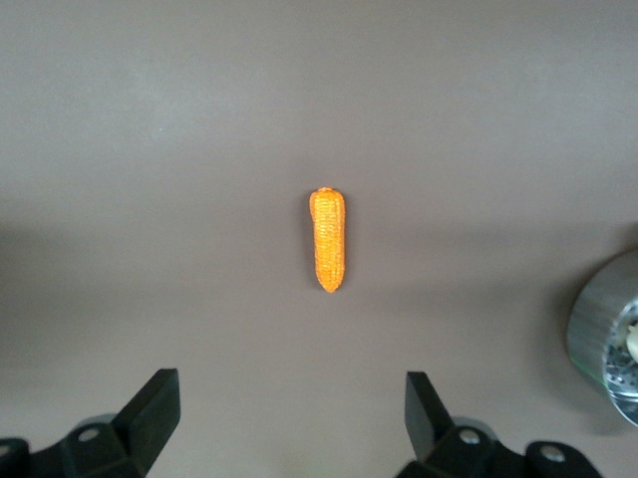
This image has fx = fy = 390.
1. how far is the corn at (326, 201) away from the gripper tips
Roughly 32 centimetres
